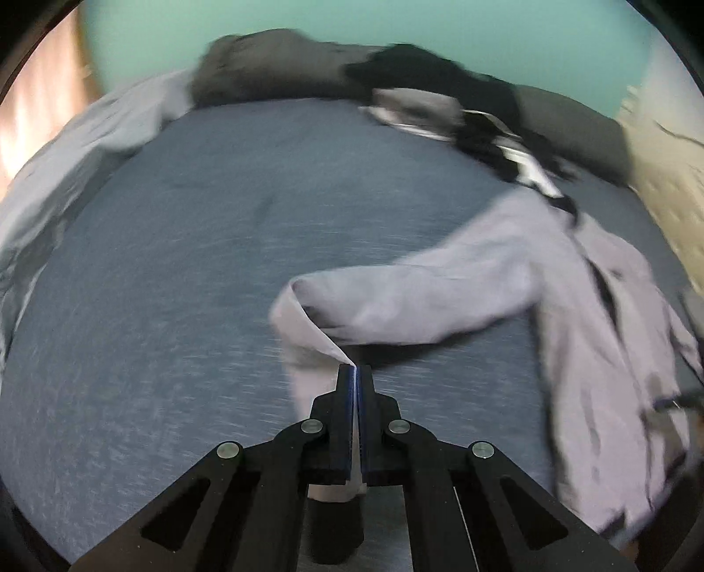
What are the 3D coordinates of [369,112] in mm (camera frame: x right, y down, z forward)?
(45, -518, 632)

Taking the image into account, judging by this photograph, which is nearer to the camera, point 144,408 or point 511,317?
point 144,408

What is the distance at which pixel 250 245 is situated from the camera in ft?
1.033

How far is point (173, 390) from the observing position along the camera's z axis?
0.665 feet

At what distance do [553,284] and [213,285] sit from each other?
0.420m

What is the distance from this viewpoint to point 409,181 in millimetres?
435

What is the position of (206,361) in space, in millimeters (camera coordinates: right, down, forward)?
(-140, 62, 225)

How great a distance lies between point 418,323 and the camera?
8.94 inches

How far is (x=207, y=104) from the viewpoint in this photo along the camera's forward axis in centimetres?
63.4

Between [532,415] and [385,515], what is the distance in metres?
0.187

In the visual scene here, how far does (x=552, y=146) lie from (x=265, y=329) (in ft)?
3.035

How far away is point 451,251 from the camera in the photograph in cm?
29.6

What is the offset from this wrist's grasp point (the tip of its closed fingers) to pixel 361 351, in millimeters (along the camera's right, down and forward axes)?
(7, 17, 120)

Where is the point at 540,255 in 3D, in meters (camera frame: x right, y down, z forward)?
(0.260, -0.057, 0.306)

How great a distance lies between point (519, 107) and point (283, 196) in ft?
2.797

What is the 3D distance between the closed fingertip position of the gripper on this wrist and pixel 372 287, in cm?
9.3

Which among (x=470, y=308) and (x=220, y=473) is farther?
(x=470, y=308)

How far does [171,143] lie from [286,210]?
491 mm

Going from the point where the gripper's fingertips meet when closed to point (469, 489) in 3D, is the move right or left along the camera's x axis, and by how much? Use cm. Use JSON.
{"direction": "right", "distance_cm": 3.3}

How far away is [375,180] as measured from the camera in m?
0.427

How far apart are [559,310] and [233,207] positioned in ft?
1.536

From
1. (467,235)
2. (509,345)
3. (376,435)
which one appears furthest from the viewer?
(467,235)

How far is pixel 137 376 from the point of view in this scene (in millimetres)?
201

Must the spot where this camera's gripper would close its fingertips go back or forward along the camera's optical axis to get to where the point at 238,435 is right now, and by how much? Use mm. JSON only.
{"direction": "forward", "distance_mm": 61}

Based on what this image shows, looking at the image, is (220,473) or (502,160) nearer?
(220,473)

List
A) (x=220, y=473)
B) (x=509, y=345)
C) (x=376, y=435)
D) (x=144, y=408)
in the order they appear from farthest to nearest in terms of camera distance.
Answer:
(x=509, y=345) > (x=144, y=408) > (x=376, y=435) > (x=220, y=473)

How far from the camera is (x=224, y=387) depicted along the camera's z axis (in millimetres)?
214
